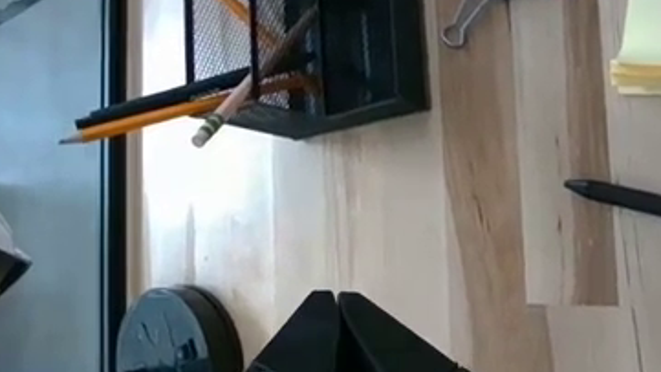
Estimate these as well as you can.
Tell which is farther away: the point at (x=594, y=239) or the point at (x=70, y=44).
=> The point at (x=70, y=44)
Is the point at (x=449, y=94) less than 700 millimetres from the camera? Write 1 for yes and 0 for no.
=> 1
Tell me the distance between the camera and the point at (x=257, y=248).
=> About 439 millimetres
Which object lies further away from the lens, the point at (x=570, y=360) or the point at (x=334, y=218)?
=> The point at (x=334, y=218)
The point at (x=522, y=127): less than 100 millimetres from camera? Write 1 for yes and 0 for no.
=> 0
Tell me how far it is between the point at (x=334, y=218) and the point at (x=522, y=127).
=> About 134 millimetres
